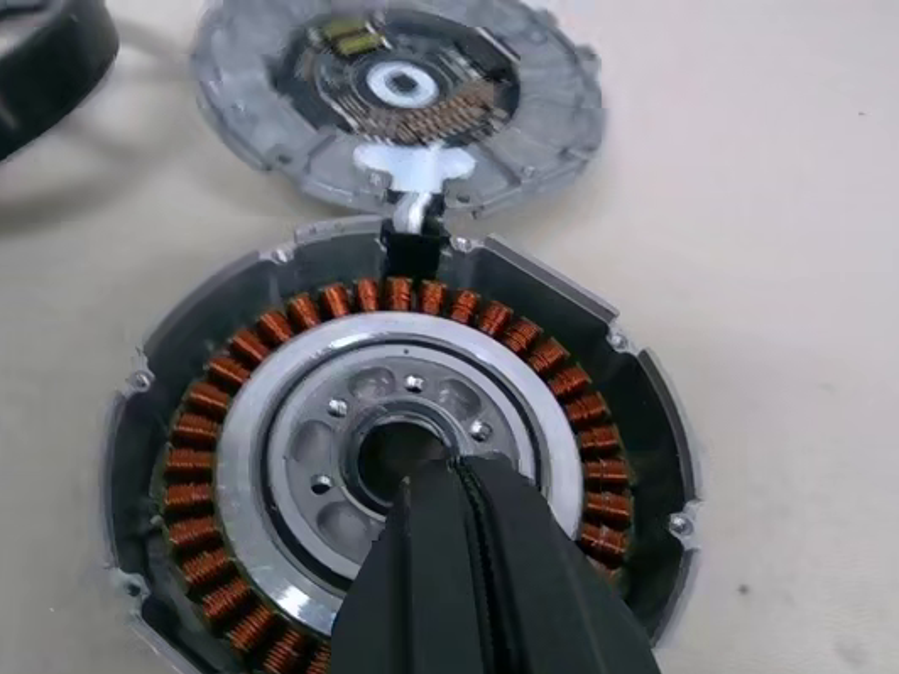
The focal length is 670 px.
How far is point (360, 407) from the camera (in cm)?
11.5
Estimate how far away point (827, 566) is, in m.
0.128
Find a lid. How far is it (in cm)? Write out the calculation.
Pixel: (428, 105)
Edge pixels: (207, 114), (604, 114)
Size in pixels = 604 − 207 = 397 px
True size ≈ 9.0 cm
Distance from the camera = focal length × true size ÷ size in pixels = 670 × 9.0 ÷ 397 = 15.2 cm
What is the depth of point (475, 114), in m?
0.151
